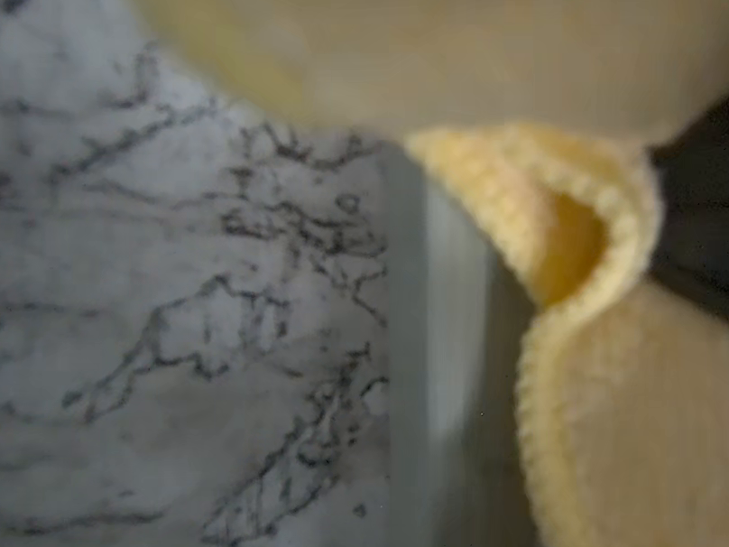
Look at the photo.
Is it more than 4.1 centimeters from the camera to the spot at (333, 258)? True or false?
true
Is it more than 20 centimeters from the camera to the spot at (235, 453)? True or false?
false
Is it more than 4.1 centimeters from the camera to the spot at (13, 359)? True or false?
true
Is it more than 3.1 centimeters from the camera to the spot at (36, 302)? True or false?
true
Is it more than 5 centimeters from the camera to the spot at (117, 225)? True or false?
true
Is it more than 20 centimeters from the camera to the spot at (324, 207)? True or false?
false
